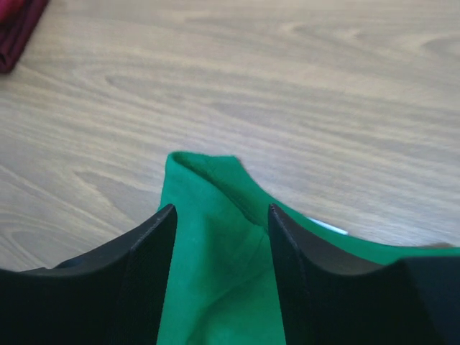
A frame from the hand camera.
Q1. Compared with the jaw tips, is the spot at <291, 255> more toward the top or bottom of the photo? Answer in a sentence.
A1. The spot at <291, 255> is nearer the bottom of the photo than the jaw tips.

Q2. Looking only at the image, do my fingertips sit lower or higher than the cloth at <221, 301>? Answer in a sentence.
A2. In the image, the fingertips appear higher than the cloth at <221, 301>.

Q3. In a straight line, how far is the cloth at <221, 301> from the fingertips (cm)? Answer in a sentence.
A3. From the fingertips, the distance to the cloth at <221, 301> comes to 8.7 centimetres.

